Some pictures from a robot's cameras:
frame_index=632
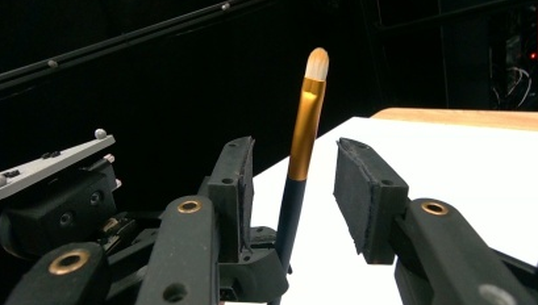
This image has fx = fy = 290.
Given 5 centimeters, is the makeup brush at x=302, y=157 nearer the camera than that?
no
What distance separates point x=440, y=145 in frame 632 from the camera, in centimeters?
40.0 centimeters
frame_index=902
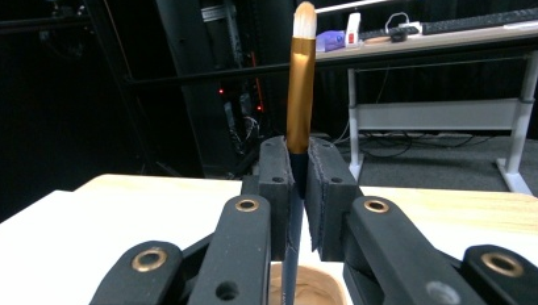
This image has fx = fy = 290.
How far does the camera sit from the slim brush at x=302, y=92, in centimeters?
9.6 centimeters
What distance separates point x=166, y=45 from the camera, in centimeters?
127.1 centimeters
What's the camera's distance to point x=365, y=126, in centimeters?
159.3 centimeters
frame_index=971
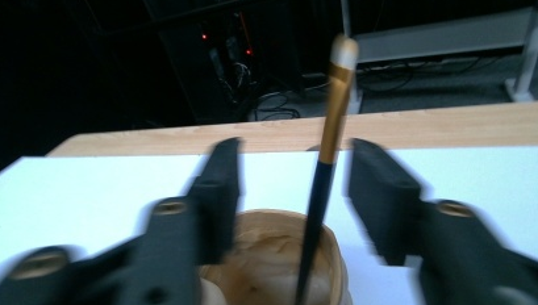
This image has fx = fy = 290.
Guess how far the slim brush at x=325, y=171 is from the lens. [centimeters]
9.6 centimeters
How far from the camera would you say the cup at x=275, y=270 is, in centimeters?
17.1 centimeters
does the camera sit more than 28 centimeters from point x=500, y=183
no
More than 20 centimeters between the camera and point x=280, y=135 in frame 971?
yes
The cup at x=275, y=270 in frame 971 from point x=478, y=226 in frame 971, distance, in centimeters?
12.8 centimeters
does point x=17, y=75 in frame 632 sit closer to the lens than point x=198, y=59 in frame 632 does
yes
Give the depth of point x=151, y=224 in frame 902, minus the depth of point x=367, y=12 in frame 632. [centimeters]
-87.5 centimeters
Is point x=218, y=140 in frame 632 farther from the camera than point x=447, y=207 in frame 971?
yes
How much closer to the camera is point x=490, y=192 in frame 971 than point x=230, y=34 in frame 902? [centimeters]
165.0 centimeters
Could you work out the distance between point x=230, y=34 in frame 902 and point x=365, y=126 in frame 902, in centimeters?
103.9 centimeters
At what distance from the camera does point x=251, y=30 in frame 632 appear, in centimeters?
116.1 centimeters
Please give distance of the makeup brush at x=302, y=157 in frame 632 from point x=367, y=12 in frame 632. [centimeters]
142.2 centimeters
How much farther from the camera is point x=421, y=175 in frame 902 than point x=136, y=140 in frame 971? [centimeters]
107.8 centimeters
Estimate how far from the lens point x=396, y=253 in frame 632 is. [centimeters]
7.7 centimeters
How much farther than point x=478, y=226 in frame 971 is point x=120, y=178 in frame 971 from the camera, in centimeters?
30.9 centimeters
